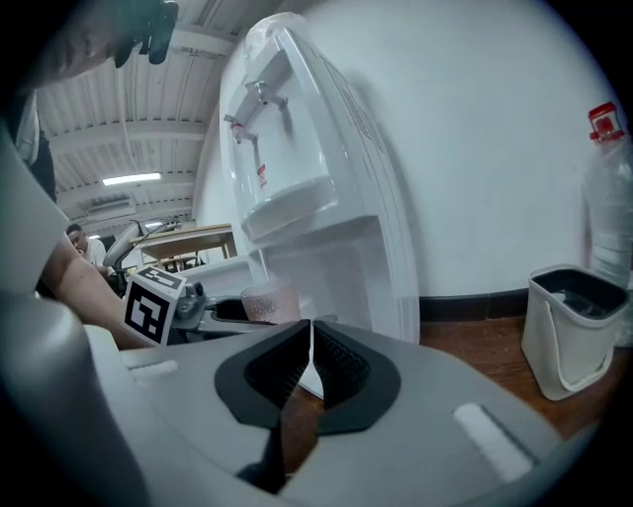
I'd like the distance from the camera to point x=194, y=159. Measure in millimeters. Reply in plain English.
From the viewpoint of this photo, point x=194, y=159 is 2684 mm away.

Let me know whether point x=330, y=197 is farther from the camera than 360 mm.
No

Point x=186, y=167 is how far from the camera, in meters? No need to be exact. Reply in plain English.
Point x=186, y=167 is at a depth of 2.80 m.

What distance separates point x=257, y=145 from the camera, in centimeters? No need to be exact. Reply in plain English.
The depth of point x=257, y=145 is 28 cm.

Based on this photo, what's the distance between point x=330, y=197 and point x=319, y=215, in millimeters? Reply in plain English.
The distance of point x=330, y=197 from point x=319, y=215 is about 26 mm.

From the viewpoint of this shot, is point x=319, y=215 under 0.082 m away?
No

